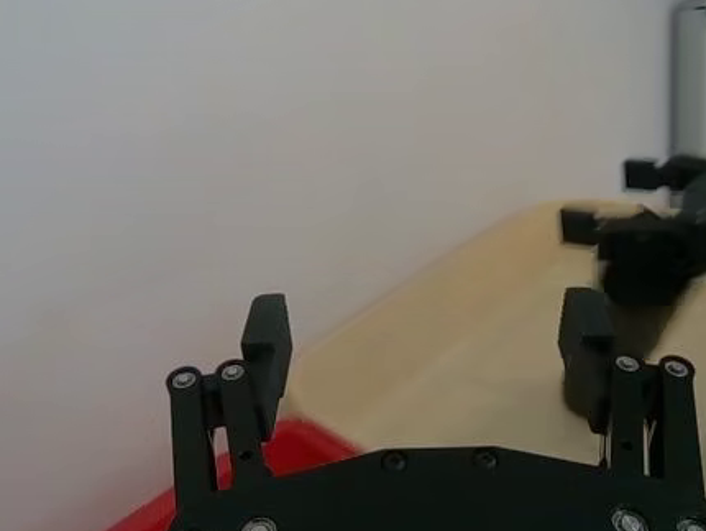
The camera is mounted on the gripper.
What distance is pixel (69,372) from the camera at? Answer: 33.0 centimeters
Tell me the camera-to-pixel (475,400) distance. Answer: 47.1 centimeters
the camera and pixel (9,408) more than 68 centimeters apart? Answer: Nope
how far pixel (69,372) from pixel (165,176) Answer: 10.7 centimeters
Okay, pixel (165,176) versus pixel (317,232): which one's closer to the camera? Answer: Pixel (165,176)
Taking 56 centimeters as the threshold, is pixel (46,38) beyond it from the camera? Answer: Nope
